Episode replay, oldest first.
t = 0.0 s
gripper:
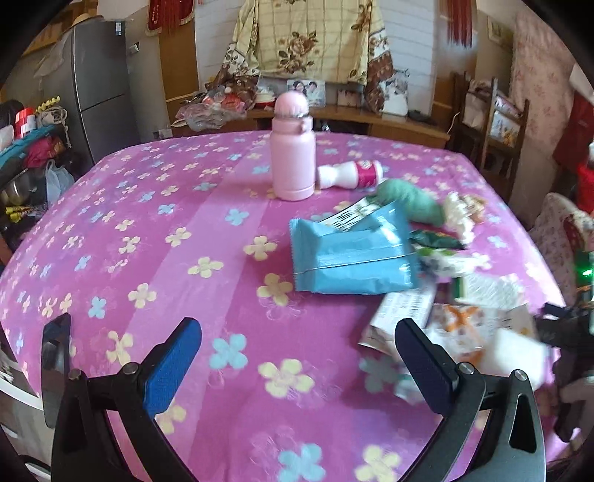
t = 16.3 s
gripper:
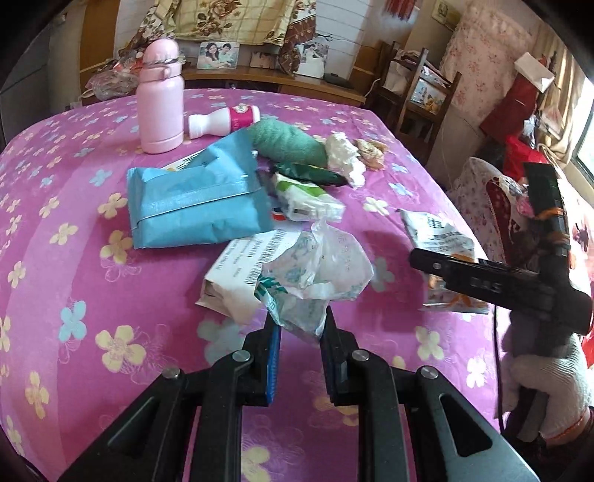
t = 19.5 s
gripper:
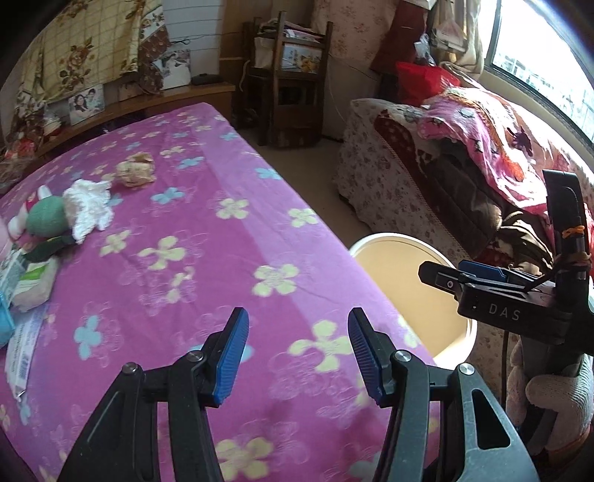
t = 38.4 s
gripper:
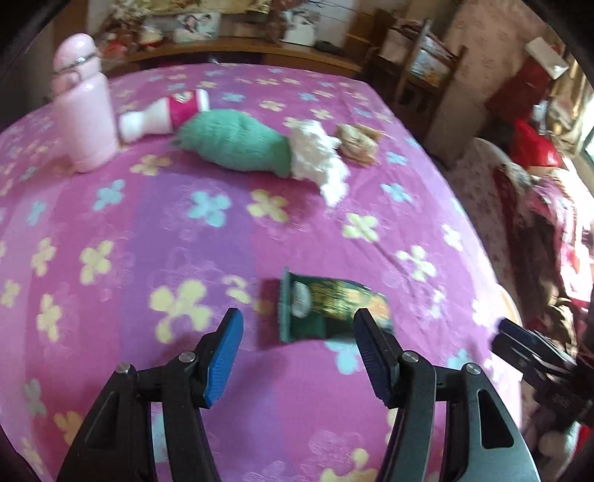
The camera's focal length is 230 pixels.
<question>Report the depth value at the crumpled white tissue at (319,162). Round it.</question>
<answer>Around 0.18 m.</answer>
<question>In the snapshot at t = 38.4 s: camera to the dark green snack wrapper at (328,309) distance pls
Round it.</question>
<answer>Around 0.14 m.</answer>
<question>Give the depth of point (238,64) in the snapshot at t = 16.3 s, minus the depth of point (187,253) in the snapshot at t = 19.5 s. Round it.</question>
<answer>0.88 m.</answer>
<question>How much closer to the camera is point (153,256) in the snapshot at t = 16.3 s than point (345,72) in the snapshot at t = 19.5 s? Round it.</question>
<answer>0.96 m.</answer>
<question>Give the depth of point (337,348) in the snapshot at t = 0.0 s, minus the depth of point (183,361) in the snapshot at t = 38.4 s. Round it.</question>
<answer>0.12 m.</answer>
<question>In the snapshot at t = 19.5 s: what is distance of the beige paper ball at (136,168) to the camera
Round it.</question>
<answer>Around 0.24 m.</answer>
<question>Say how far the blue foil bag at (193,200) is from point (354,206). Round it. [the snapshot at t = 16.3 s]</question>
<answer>Around 0.19 m.</answer>
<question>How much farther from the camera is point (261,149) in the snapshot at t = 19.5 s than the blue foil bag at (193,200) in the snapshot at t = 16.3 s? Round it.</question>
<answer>1.14 m.</answer>
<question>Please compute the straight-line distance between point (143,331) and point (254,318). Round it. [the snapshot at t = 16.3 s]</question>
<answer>Around 0.08 m.</answer>
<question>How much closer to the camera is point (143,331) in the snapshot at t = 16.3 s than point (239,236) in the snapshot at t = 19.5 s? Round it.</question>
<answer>0.10 m.</answer>
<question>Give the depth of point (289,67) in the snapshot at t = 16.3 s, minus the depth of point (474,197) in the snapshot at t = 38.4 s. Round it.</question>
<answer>0.40 m.</answer>
